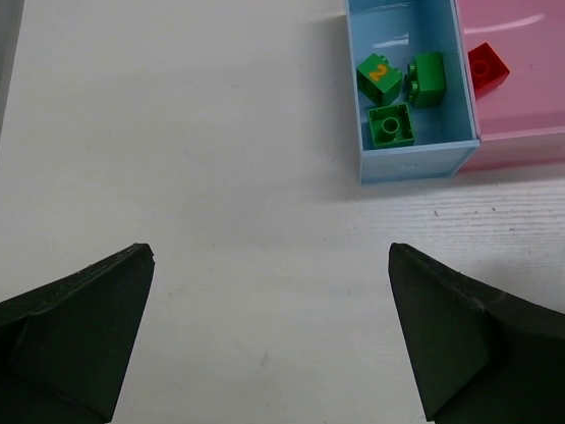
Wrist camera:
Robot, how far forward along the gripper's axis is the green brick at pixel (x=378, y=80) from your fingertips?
It's 19.0 centimetres.
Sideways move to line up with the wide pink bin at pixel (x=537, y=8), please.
Best guess: 22.1 centimetres to the right.
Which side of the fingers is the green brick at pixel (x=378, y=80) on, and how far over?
8.1 centimetres to the right.
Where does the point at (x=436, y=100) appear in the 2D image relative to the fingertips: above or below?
In the 2D image, the point at (x=436, y=100) is above the fingertips.
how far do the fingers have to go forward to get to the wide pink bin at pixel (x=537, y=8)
About 25.8 centimetres, forward only.
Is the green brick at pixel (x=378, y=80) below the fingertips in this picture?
No.
